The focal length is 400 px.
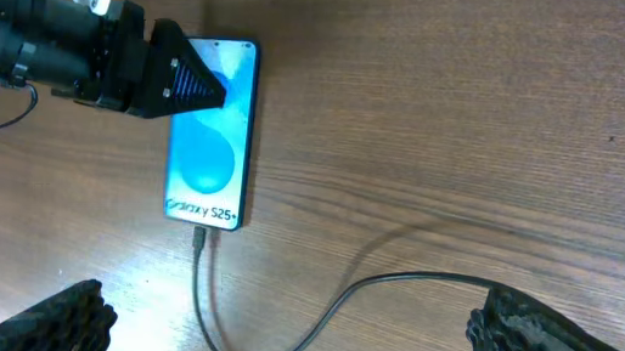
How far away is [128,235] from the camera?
1.306 ft

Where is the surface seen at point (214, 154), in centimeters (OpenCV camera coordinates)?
(-8.4, -1.8, 33.5)

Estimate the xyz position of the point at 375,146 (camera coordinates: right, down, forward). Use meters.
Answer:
(0.044, -0.021, 0.284)

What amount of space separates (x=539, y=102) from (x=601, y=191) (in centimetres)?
6.1

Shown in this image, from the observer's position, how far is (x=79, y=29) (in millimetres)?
229

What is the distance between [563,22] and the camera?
0.233 meters

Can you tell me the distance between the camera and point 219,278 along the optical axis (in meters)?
0.350

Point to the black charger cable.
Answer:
[395, 276]

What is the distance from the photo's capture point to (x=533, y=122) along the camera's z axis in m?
0.242

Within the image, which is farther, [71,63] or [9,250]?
[9,250]

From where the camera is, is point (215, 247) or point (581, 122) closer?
point (581, 122)

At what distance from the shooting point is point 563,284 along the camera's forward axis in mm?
240

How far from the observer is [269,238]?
0.326 metres

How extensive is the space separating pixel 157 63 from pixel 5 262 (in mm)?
439

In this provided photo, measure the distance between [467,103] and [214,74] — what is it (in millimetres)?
201

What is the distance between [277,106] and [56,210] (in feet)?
1.045

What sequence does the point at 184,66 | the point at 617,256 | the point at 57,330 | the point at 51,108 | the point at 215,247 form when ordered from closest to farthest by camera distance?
the point at 57,330 < the point at 617,256 < the point at 184,66 < the point at 215,247 < the point at 51,108

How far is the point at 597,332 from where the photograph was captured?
23.5 cm
